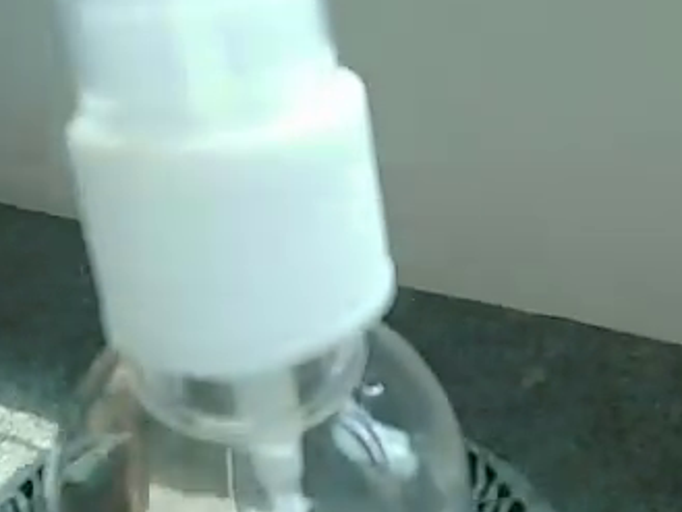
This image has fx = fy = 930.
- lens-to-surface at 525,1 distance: 30.3 cm.
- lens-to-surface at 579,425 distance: 36.0 cm.
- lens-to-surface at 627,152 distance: 33.2 cm.
